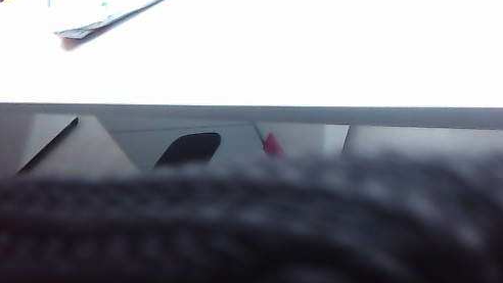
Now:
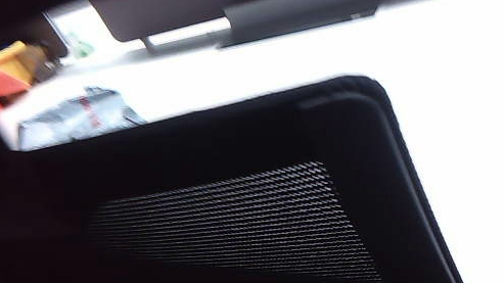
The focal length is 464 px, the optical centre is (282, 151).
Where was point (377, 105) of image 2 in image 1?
moved
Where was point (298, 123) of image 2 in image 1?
moved
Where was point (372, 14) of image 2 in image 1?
out of view
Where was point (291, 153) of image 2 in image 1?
out of view
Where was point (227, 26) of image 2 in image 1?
out of view
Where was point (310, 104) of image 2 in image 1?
moved
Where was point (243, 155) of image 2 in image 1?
out of view
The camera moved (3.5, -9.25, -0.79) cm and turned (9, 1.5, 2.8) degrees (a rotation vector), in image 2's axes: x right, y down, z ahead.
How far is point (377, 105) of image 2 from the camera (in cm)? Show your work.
In image 1: it moved, so can't triangulate
Estimated depth ≈ 19.9 cm
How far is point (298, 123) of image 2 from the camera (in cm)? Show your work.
In image 1: it moved, so can't triangulate
Estimated depth ≈ 20.1 cm
